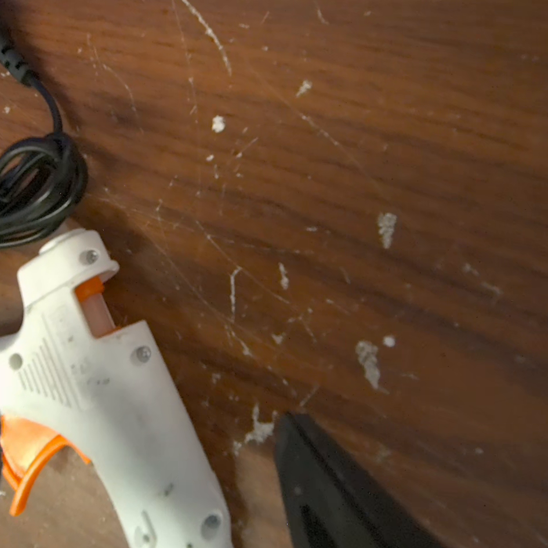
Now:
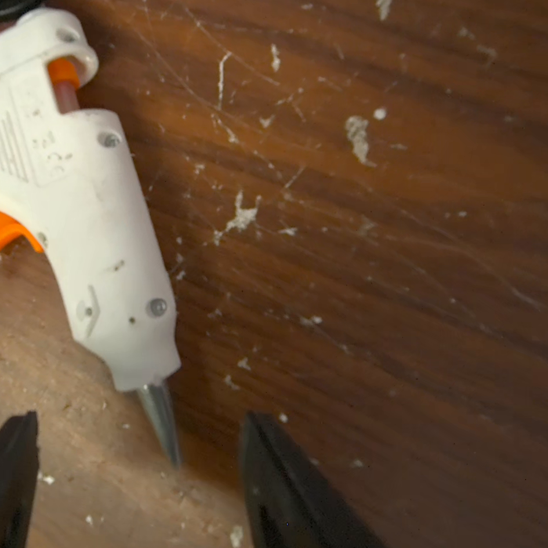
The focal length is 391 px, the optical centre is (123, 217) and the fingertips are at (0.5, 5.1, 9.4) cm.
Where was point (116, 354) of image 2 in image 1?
out of view
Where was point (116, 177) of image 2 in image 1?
[155, 397]
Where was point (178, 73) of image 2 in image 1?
[192, 283]
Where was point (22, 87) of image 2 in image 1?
[54, 314]
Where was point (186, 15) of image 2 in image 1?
[197, 227]
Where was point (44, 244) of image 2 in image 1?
[94, 466]
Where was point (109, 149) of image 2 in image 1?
[143, 366]
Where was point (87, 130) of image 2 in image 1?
[120, 353]
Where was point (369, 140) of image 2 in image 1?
[380, 366]
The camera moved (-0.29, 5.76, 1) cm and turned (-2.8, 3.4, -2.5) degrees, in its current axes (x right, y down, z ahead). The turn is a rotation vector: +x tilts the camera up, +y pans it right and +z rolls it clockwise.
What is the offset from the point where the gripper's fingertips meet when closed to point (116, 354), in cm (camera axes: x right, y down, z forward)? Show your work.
Same point in image 1: out of view, so can't triangulate
Estimated depth ≈ 10.1 cm
Right of the camera ≈ -0.2 cm
Down from the camera ≈ 3.3 cm
From the fingertips = (right, down, depth) − fingertips = (-0.2, 3.3, 10.1) − (0.5, 5.1, 9.4) = (-0.7, -1.8, 0.7) cm
Between the fingers? maybe
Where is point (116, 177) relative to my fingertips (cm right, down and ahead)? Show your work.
Same point in image 1: (155, 397)
Lens distortion: small
Corrected for the turn = (155, 397) rotated by (2.8, -3.4, 2.5) degrees = (124, 375)
Disparity in y = 375 − 177 = 198 px
Pixels from centre = 375 − 217 = 158 px
Depth = (focal length × move down − pixels from centre × move ahead) ÷ disparity = (391 × 5.76 − 158 × 1) ÷ 198 = (2252.16 − 158) ÷ 198 = 2094.16 ÷ 198 = 10.6 cm
Right of the camera = (x − centre x) × depth ÷ focal length = (116 − 123) × 10.6 ÷ 391 = -0.2 cm
Down from the camera = (y − centre y) × depth ÷ focal length = (177 − 217) × 10.6 ÷ 391 = -1.1 cm
From the fingertips = (right, down, depth) − fingertips = (-0.2, -1.1, 10.6) − (0.5, 5.1, 9.4) = (-0.7, -6.2, 1.2) cm
Between the fingers? no
